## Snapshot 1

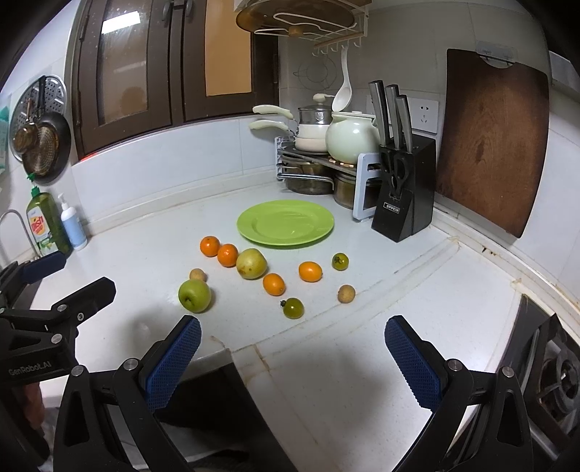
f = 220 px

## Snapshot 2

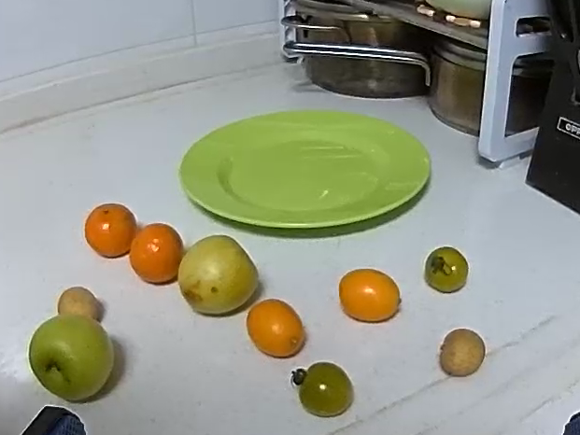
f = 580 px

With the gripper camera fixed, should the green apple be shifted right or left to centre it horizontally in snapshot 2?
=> right
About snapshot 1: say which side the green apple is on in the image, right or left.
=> left
